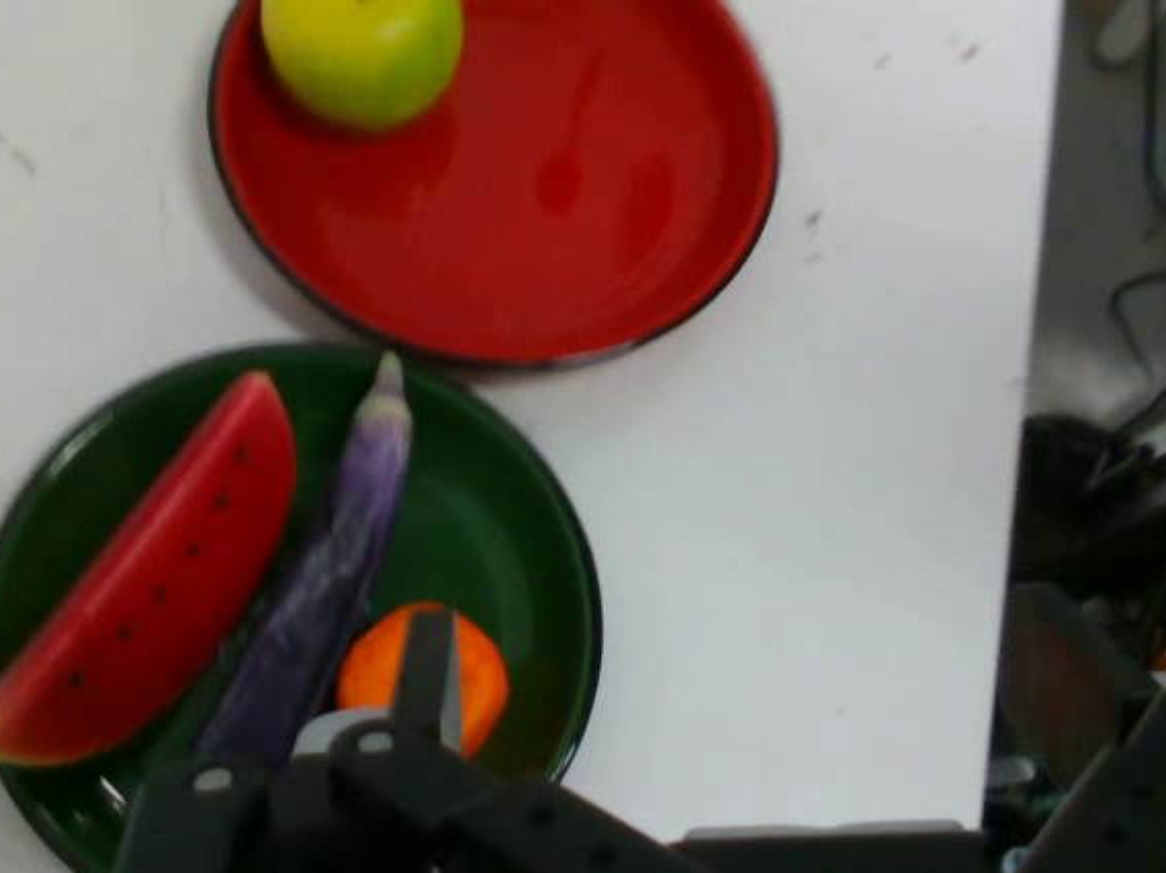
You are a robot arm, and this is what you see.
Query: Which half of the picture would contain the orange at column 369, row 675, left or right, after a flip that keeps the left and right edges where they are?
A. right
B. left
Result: B
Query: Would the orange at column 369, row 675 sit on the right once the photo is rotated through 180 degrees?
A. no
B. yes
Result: B
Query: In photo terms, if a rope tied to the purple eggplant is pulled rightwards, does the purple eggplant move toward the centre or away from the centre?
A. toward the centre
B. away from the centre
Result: A
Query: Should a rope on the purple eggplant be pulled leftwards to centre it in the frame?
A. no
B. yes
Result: A
